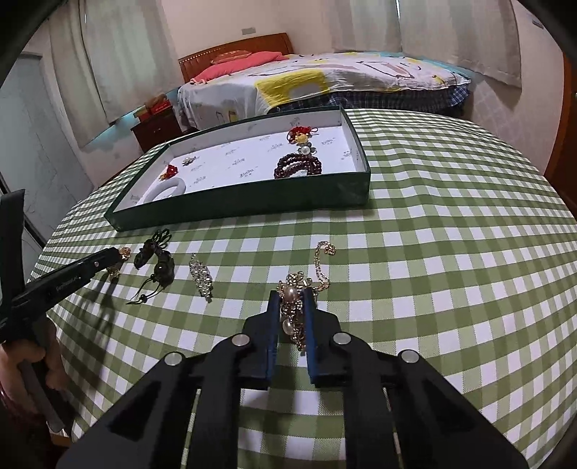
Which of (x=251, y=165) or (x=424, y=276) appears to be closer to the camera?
(x=424, y=276)

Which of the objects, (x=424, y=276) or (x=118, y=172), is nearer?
(x=424, y=276)

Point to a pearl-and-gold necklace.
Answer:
[293, 301]

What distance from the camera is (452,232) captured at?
0.493 feet

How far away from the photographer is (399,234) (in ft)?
0.530

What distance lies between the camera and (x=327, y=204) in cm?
18.9

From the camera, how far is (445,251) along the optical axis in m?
0.141

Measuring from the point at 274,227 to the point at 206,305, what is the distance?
8.6cm

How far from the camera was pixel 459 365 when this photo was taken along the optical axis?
0.088 meters

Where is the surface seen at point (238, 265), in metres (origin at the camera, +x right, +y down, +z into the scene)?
(-0.041, 0.018, 0.169)

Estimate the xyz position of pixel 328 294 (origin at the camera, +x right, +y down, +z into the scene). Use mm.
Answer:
(24, 34, 141)

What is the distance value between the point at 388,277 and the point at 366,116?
0.380m

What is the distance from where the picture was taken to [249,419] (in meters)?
0.094

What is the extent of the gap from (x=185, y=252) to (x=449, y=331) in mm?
221

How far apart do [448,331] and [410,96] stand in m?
0.980

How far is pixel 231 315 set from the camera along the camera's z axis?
142mm

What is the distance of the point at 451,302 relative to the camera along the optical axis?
0.377 ft

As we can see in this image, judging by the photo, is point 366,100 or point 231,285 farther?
point 366,100
